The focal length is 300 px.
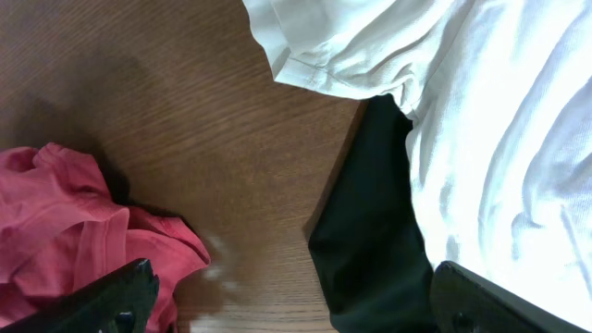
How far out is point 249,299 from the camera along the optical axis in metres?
0.258

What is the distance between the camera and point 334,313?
0.687 ft

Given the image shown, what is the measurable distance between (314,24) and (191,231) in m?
0.184

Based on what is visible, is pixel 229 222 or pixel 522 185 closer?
pixel 522 185

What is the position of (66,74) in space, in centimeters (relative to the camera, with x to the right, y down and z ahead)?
(-18.1, -7.3, 23.7)

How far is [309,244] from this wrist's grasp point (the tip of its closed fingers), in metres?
0.117

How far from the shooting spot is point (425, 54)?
0.140 meters

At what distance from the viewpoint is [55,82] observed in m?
0.244

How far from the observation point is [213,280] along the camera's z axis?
26.4 centimetres

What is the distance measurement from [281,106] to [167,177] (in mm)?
116

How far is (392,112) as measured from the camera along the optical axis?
162 millimetres

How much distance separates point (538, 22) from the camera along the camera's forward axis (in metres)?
0.118

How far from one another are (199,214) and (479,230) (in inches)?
7.60

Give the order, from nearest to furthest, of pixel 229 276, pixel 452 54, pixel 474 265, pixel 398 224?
pixel 452 54, pixel 474 265, pixel 398 224, pixel 229 276

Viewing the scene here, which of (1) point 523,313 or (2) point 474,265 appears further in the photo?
(2) point 474,265

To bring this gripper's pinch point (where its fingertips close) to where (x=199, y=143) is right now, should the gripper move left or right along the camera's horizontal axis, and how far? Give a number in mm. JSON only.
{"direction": "left", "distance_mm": 68}

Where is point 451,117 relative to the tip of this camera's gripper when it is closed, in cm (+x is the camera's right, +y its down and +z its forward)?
(7.3, -5.7, 4.2)

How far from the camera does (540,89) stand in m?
0.127

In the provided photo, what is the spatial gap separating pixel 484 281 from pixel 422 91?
9.8cm

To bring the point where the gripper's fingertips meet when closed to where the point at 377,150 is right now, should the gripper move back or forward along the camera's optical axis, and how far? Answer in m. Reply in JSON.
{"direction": "forward", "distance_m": 0.078}

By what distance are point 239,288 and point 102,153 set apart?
16.4 cm

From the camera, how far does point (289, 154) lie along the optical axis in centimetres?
19.7

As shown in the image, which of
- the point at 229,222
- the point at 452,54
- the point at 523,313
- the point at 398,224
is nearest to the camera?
the point at 523,313

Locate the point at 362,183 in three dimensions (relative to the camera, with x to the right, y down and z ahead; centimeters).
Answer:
(4.2, 1.1, 18.2)

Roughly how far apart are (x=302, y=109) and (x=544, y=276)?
151mm

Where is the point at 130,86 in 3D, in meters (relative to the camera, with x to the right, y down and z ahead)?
(-0.120, -0.059, 0.220)

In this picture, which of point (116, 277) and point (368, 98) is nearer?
point (116, 277)
